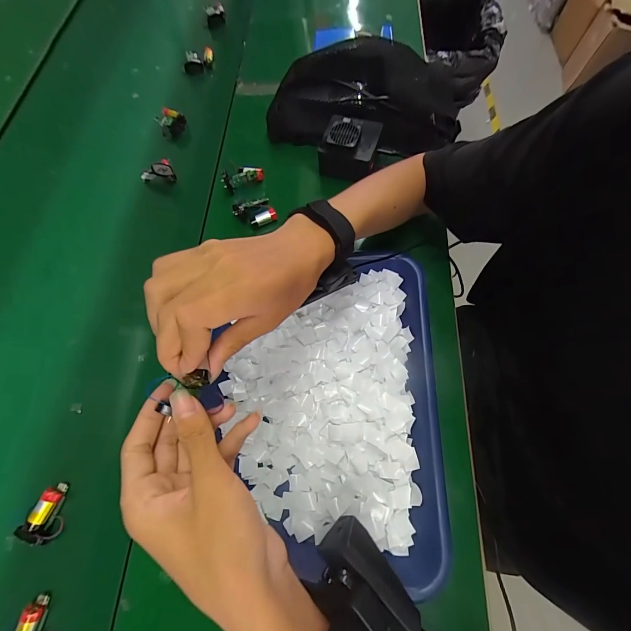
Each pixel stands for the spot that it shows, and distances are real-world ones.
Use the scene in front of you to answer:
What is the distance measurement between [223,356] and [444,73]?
106.6cm

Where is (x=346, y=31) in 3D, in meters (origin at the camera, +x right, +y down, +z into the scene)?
(0.056, -0.503, 0.559)

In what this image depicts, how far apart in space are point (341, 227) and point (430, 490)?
252 mm

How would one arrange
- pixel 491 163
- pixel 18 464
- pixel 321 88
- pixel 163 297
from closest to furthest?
1. pixel 163 297
2. pixel 491 163
3. pixel 18 464
4. pixel 321 88

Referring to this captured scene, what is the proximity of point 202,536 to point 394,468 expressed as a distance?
8.07 inches

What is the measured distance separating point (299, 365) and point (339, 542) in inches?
7.08

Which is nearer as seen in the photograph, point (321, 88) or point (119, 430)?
point (119, 430)

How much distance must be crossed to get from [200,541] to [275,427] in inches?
6.95

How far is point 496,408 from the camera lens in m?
0.34

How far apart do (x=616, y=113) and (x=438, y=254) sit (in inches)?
7.97

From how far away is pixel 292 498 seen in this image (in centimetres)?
31.6

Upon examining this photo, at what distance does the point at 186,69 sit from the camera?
1.937 feet

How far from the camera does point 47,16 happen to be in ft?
3.37

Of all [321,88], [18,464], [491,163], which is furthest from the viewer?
[321,88]

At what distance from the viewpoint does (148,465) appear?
20.1cm

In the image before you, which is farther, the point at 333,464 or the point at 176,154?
the point at 176,154

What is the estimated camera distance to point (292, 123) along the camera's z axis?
0.49 m

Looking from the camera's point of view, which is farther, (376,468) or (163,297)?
(376,468)

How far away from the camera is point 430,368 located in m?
0.32

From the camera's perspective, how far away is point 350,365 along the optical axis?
1.158 ft

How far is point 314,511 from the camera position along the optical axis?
309 millimetres

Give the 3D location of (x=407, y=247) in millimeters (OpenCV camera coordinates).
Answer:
(111, -82, 380)

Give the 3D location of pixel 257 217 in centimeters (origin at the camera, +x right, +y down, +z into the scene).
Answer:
(-8.1, -13.7, 44.1)
